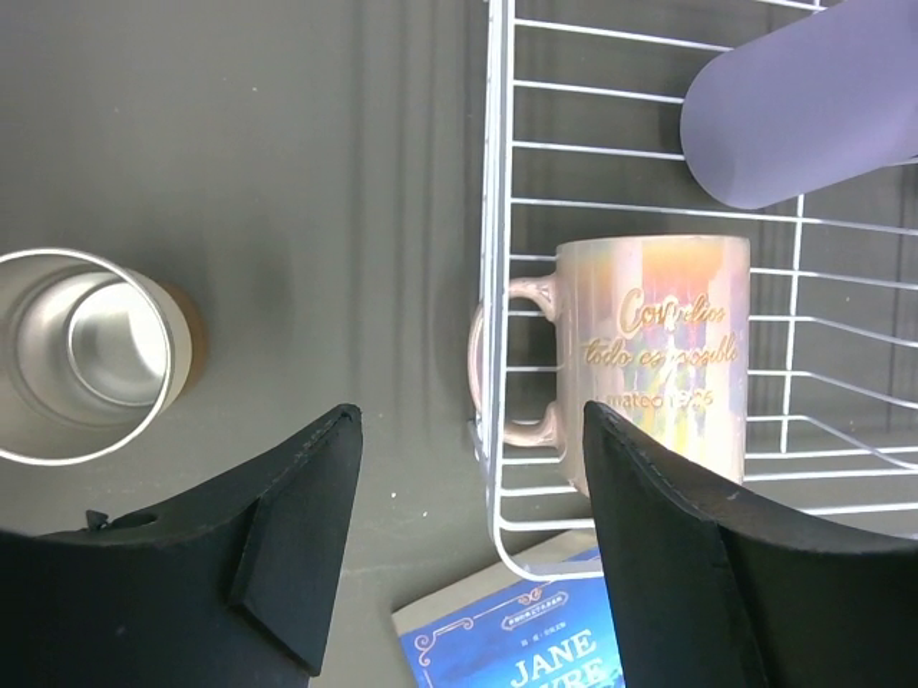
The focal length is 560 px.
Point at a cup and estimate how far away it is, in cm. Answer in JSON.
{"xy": [649, 311], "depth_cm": 22.4}
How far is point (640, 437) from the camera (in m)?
0.115
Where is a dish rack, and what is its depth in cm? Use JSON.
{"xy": [836, 459], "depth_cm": 37.2}
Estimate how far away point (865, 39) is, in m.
0.207
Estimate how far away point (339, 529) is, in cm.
12.7
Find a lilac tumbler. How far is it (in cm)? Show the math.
Pixel: (808, 108)
Edge pixels: (784, 28), (835, 182)
Size in pixels = sqrt((835 - 784)^2 + (182 - 28)^2) = 162 px
Physical size ≈ 7.3 cm
Distance = focal length * physical size / size in pixels = 560 * 7.3 / 162 = 25.2 cm
